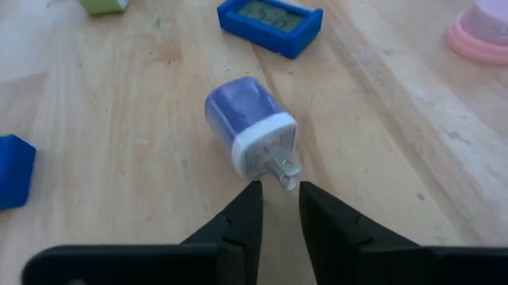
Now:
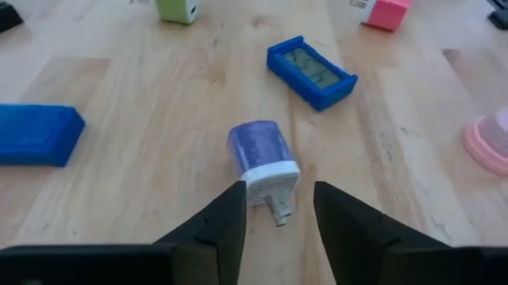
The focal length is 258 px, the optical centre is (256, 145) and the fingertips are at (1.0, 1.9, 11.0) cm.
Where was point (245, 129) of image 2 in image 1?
[221, 92]
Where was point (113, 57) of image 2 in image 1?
[47, 69]
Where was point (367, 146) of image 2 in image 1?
[354, 78]
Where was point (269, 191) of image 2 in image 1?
[267, 154]
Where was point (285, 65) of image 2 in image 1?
[241, 20]
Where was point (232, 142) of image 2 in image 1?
[210, 112]
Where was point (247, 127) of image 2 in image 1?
[222, 90]
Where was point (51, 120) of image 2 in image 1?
out of view
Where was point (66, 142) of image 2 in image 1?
[18, 175]
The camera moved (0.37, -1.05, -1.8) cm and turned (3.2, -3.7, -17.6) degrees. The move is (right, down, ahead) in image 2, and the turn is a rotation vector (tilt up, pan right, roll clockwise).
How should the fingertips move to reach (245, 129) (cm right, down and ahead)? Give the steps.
Same point in image 1: (221, 92)
Lens distortion: small
Without the rotation = (221, 92) rotated by (-3.2, 3.7, 17.6) degrees = (253, 101)
Shift in y = 101 - 129 = -28 px
Pixels from centre = 101 - 145 = -44 px
Depth = (focal length · move down - pixels from centre · move ahead) / shift = (258 · (-1.05) - (-44) · (-1.8)) / (-28) = (-270.9 - 79.2) / (-28) = -350.1 / (-28) = 12.5 cm
Right of the camera = (x - centre x) · depth / focal length = (245 - 256) · 12.5 / 258 = -0.5 cm
Down from the camera = (y - centre y) · depth / focal length = (129 - 145) · 12.5 / 258 = -0.8 cm
From the fingertips = (right, down, depth) - fingertips = (-0.5, -0.8, 12.5) - (1.0, 1.9, 11.0) = (-1.5, -2.7, 1.5) cm
Between the fingers? no
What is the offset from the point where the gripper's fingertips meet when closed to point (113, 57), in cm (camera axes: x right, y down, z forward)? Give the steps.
Same point in image 1: (47, 69)
Lens distortion: small
Without the rotation = (47, 69) rotated by (-3.2, 3.7, 17.6) degrees = (105, 34)
Shift in y = 34 - 57 = -23 px
Pixels from centre = 34 - 145 = -111 px
Depth = (focal length · move down - pixels from centre · move ahead) / shift = (258 · (-1.05) - (-111) · (-1.8)) / (-23) = (-270.9 - 199.8) / (-23) = -470.7 / (-23) = 20.5 cm
Right of the camera ≈ -11.5 cm
Down from the camera ≈ -7.1 cm
From the fingertips = (right, down, depth) - fingertips = (-11.5, -7.1, 20.5) - (1.0, 1.9, 11.0) = (-12.5, -9.0, 9.5) cm
Between the fingers? no
